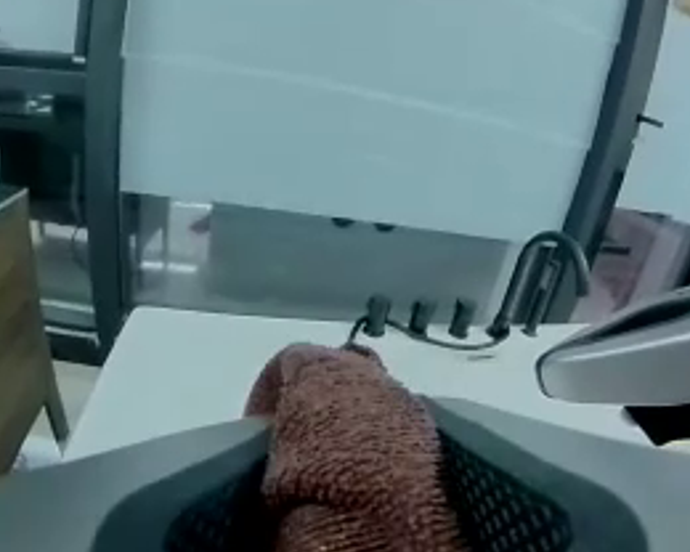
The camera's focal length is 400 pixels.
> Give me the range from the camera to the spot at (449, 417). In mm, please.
102 millimetres
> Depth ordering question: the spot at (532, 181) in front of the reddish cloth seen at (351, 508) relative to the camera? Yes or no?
No
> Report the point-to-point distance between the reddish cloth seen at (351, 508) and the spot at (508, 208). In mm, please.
1330 millimetres
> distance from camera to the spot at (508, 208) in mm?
1258 millimetres
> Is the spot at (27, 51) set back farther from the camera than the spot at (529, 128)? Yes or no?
No
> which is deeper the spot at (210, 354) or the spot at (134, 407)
The spot at (210, 354)
